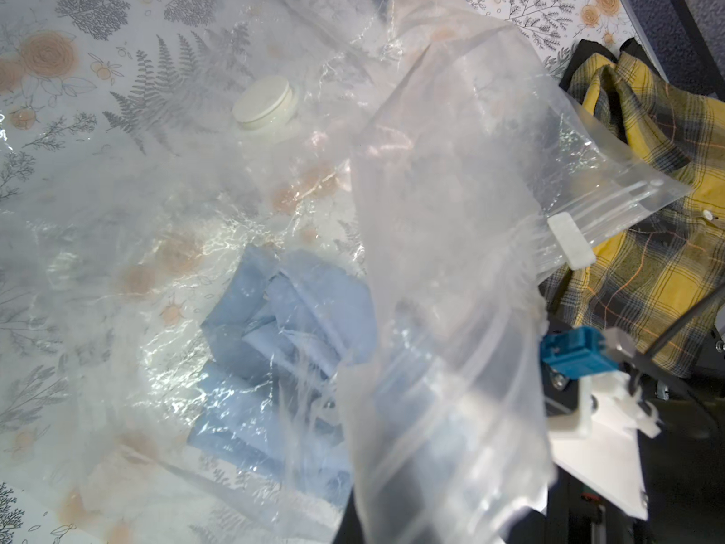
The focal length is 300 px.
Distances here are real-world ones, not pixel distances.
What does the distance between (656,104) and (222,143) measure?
0.465 m

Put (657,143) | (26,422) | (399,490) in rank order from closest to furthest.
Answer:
(399,490)
(26,422)
(657,143)

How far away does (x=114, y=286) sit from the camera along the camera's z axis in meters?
0.282

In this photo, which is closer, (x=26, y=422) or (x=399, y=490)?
(x=399, y=490)

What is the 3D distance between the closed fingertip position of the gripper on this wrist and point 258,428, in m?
0.229

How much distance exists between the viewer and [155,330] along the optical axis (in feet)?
0.934

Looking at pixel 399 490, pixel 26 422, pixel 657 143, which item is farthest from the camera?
pixel 657 143

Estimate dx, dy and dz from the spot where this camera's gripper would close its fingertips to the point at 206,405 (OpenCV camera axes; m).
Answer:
(-0.143, 0.061, 0.186)

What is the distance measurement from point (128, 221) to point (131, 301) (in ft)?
0.223

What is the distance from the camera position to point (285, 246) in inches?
12.12

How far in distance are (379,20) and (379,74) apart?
0.201ft

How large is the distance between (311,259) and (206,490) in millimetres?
215

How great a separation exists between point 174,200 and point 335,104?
0.183 m

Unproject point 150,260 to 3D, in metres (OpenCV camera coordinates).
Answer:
(-0.192, -0.009, 0.288)

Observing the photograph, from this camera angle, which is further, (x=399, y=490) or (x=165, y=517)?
(x=165, y=517)

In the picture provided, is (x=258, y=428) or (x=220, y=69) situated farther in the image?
(x=220, y=69)

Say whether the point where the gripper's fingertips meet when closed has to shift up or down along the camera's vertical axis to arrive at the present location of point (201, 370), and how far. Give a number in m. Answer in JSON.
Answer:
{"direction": "down", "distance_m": 0.035}

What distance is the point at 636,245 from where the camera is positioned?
0.307 m

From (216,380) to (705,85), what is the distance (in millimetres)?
743

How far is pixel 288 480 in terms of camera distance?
290mm

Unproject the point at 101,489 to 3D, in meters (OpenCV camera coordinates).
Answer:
(-0.218, 0.171, 0.269)

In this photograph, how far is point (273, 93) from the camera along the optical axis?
1.042 ft

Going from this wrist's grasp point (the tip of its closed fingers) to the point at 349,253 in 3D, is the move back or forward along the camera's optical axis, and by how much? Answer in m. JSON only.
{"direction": "forward", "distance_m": 0.222}

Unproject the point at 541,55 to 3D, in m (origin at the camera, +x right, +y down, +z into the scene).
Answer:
(0.230, -0.258, 0.375)

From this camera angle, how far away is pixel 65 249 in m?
0.279

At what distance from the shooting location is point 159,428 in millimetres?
279

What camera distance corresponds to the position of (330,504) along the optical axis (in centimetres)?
29.4
